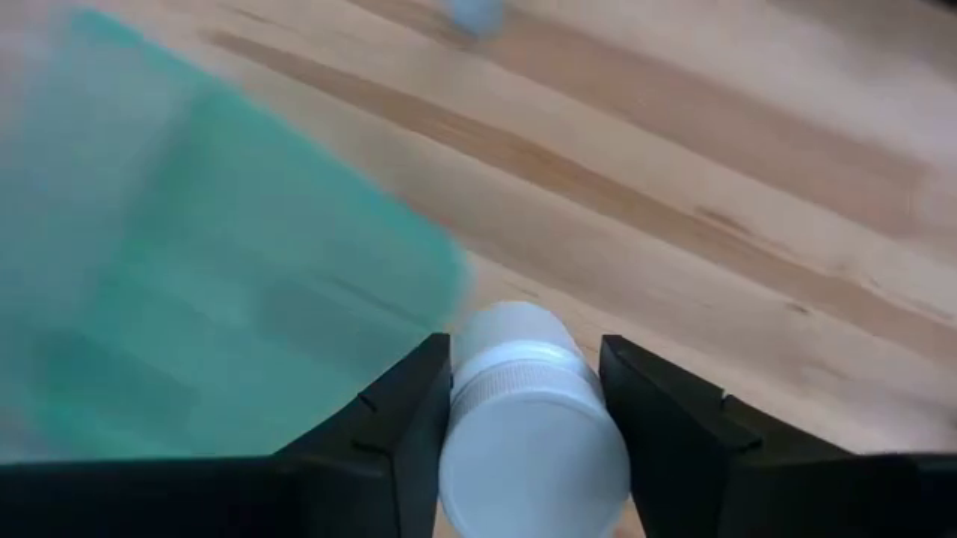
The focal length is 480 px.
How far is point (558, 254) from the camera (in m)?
0.242
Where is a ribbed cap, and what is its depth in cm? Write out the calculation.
Position in the image: (516, 387)
Edge pixels: (444, 448), (625, 448)
Size in pixels = 625 - 444 = 181 px
Physical size ≈ 3.1 cm
Distance from the camera = focal length × physical size / size in pixels = 480 × 3.1 / 181 = 8.2 cm
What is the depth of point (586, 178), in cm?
23.6
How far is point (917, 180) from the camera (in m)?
0.220
